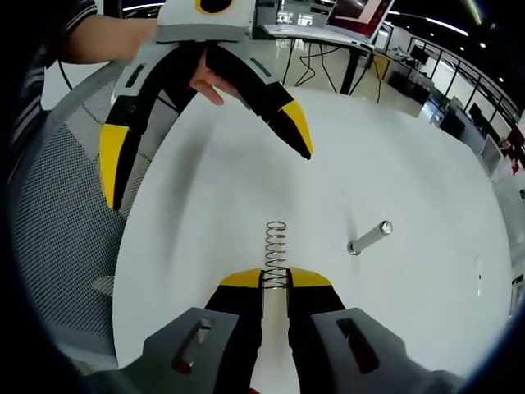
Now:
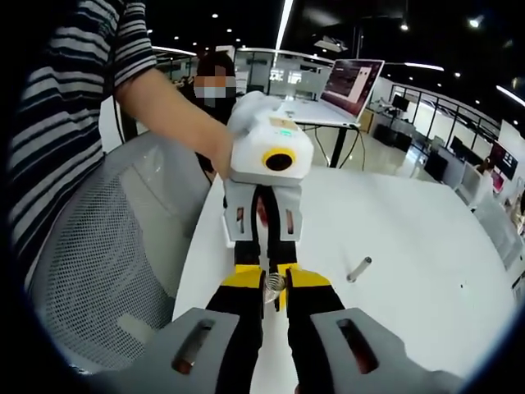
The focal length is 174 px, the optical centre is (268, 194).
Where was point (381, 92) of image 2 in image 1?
[399, 41]
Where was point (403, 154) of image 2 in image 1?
[419, 107]
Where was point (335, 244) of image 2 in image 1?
[337, 187]
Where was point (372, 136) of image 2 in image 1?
[388, 83]
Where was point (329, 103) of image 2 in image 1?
[337, 27]
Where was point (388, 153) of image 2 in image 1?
[404, 102]
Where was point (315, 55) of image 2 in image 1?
out of view
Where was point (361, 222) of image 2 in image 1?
[376, 162]
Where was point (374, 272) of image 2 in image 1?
[390, 240]
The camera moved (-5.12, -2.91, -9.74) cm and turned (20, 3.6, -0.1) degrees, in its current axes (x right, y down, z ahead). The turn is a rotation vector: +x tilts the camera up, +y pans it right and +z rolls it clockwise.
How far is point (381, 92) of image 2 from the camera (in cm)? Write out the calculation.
In image 1: (399, 41)
Lens distortion: too large to triangulate
Depth by eye ≈ 412.3 cm
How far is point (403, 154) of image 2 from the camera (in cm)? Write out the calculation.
In image 1: (419, 107)
Lens distortion: too large to triangulate
Depth by eye ≈ 368.9 cm
